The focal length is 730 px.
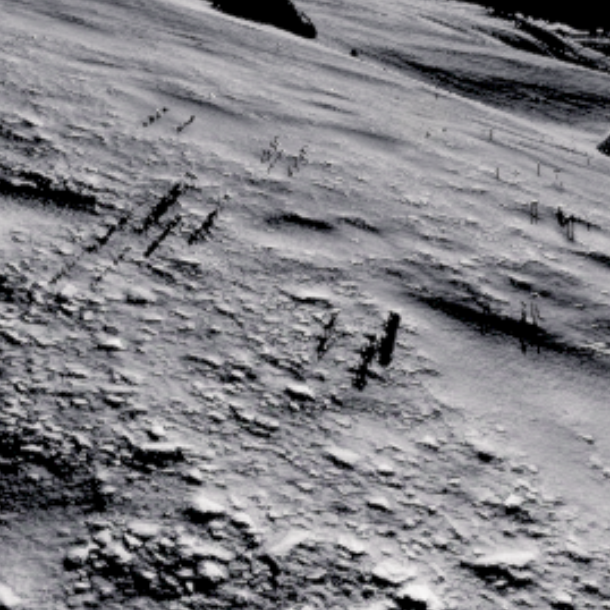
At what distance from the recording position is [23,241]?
308cm

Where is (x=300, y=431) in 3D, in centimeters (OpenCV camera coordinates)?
(0, 38, 221)

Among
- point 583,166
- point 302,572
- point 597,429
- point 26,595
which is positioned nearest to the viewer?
point 26,595

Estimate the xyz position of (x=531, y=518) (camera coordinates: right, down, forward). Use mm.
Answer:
(656, 608, 2043)

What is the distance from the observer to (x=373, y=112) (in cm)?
838

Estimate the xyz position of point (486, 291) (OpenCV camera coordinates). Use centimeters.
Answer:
(99, -8, 384)

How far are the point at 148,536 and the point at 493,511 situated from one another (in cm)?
94

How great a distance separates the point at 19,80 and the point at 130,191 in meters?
2.36

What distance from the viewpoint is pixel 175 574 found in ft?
5.29

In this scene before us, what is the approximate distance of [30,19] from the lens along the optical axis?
8.99 m

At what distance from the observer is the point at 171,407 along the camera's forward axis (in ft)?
7.20

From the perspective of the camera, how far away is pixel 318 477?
2024mm

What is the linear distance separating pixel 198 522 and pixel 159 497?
122 millimetres

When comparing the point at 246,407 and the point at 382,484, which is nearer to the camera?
the point at 382,484

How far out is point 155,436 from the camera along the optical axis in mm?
2049

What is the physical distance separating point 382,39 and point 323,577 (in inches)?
3096

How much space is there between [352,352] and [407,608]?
1253mm

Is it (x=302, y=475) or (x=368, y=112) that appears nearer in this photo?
(x=302, y=475)

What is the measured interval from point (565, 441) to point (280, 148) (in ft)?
12.3

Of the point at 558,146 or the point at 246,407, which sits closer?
the point at 246,407

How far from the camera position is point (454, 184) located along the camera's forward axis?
19.4 feet

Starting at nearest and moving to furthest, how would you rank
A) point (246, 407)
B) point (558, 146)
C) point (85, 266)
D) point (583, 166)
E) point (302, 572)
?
point (302, 572)
point (246, 407)
point (85, 266)
point (583, 166)
point (558, 146)

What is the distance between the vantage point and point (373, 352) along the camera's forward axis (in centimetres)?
283
